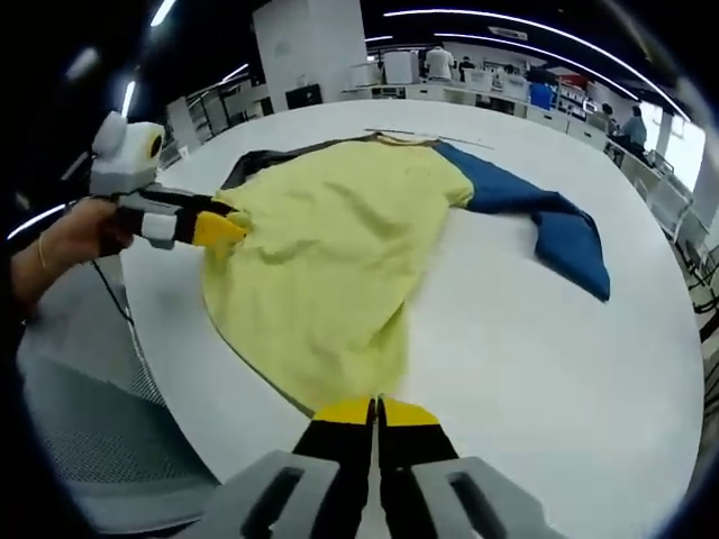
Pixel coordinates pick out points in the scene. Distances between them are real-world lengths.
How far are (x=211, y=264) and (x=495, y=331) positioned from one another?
26.2cm

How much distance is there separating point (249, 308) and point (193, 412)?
98 mm

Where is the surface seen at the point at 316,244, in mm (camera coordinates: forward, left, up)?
(201, 48, 39)

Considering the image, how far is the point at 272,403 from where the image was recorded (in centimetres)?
12.6

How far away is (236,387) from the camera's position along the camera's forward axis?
0.435 feet

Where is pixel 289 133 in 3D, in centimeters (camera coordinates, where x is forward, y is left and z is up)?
(57.0, 24.7, 46.9)

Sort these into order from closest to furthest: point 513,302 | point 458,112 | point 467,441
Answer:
point 467,441
point 513,302
point 458,112

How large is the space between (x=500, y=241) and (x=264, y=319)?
0.210 metres

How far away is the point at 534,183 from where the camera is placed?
259 millimetres

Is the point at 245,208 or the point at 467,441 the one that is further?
the point at 245,208

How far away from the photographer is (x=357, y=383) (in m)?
0.123

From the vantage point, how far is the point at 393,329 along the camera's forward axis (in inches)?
5.75

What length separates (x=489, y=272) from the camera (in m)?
0.171

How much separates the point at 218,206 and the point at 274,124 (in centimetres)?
90.6

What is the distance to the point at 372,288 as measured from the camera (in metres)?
0.163

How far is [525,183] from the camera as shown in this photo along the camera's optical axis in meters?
0.247

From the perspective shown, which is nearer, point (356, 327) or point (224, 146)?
point (356, 327)
